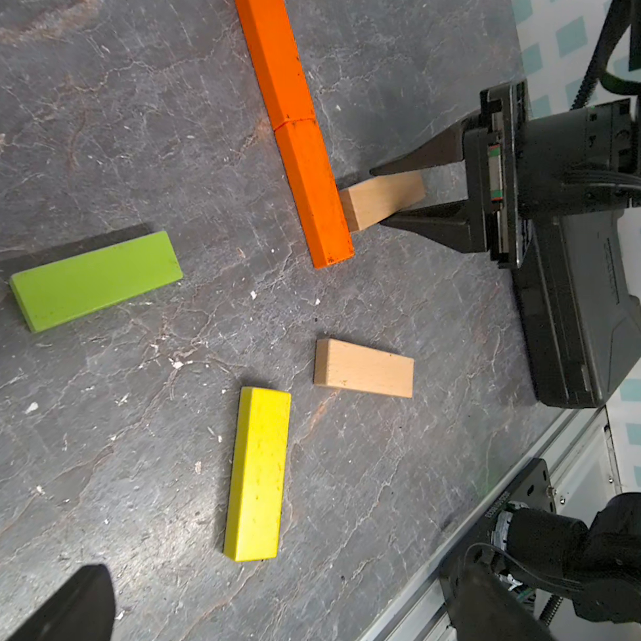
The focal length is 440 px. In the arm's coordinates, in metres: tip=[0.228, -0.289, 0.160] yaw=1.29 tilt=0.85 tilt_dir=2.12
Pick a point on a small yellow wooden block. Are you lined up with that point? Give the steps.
Small yellow wooden block: pixel (352, 366)
Spot straight below the gripper: (94, 487)
Error right in the picture ~ 0.162 m
Error up in the picture ~ 0.059 m
Picture right, in the arm's axes = (cos(yaw), sin(yaw)) = (cos(1.29), sin(1.29)) = (0.277, 0.961)
Picture up, in the arm's axes = (-sin(yaw), cos(yaw)) = (-0.961, 0.277)
Move = error right * picture right + error up * picture up = 0.162 * (0.277, 0.961) + 0.059 * (-0.961, 0.277) = (-0.012, 0.172) m
Target = tip + move = (0.228, -0.289) + (-0.012, 0.172) = (0.216, -0.117) m
Distance to move = sqrt((-0.012)**2 + 0.172**2) = 0.172 m
Lined up (within 0.02 m)? 0.172 >= 0.02, so no
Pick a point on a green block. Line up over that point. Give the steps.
Green block: pixel (81, 284)
Spot straight below the gripper: (94, 487)
Error right in the picture ~ -0.014 m
Error up in the picture ~ 0.088 m
Picture right, in the arm's axes = (cos(yaw), sin(yaw)) = (cos(1.29), sin(1.29)) = (0.277, 0.961)
Picture up, in the arm's axes = (-sin(yaw), cos(yaw)) = (-0.961, 0.277)
Move = error right * picture right + error up * picture up = -0.014 * (0.277, 0.961) + 0.088 * (-0.961, 0.277) = (-0.088, 0.011) m
Target = tip + move = (0.228, -0.289) + (-0.088, 0.011) = (0.140, -0.278) m
Distance to move = sqrt((-0.088)**2 + 0.011**2) = 0.089 m
Lined up already (within 0.02 m)? 0.089 >= 0.02, so no
